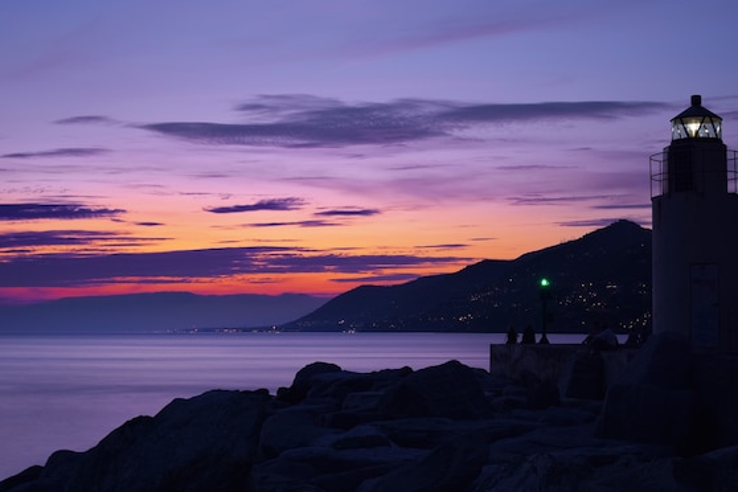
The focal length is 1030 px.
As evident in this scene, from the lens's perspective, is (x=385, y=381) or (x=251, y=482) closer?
(x=251, y=482)

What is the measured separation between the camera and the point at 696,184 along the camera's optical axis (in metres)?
18.7

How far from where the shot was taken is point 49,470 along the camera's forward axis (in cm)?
1516

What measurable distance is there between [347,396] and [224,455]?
1184 cm

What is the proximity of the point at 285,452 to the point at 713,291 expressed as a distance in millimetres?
9563

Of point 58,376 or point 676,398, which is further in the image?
point 58,376

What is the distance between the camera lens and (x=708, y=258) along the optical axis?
18433mm

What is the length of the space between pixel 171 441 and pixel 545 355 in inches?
693

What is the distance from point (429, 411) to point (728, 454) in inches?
220

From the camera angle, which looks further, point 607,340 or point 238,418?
point 607,340

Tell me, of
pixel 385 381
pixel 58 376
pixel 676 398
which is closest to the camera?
pixel 676 398

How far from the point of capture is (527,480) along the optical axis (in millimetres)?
7082

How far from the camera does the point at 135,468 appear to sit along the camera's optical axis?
7786mm

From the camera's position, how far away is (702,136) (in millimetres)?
19378

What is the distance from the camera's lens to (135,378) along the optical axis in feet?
243

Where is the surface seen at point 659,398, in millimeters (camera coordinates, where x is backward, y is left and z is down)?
(-12525, -3513, 1848)

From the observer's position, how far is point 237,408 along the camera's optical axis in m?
8.17

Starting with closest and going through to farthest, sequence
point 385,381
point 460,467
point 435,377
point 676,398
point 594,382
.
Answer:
point 460,467
point 676,398
point 435,377
point 594,382
point 385,381

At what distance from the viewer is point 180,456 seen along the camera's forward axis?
7.84 meters

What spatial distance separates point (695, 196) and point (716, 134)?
165 cm

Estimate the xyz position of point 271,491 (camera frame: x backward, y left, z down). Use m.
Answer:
(-9.53, 0.89, 2.26)

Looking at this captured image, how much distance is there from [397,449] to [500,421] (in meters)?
2.30

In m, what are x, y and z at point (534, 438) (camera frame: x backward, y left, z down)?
(-12.21, -1.96, 2.27)
